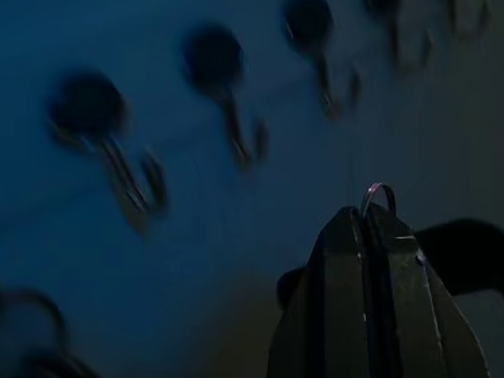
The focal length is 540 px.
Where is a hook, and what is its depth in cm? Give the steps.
Position in the image: (88, 110)
Endpoints: (62, 83), (164, 210)
Apparent size = √((164 − 62)² + (210 − 83)²) = 163 px
True size ≈ 4.3 cm
Depth = focal length × true size / apparent size = 540 × 4.3 / 163 = 14.2 cm
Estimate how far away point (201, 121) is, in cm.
15.9
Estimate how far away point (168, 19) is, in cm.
15.4
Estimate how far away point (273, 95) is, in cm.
17.7
